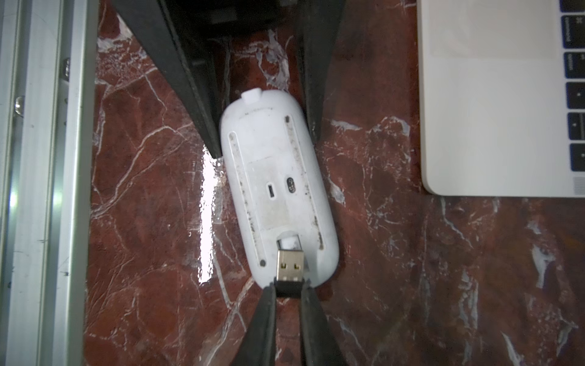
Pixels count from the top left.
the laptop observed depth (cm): 13.6
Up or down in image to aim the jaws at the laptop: up
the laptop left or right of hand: right
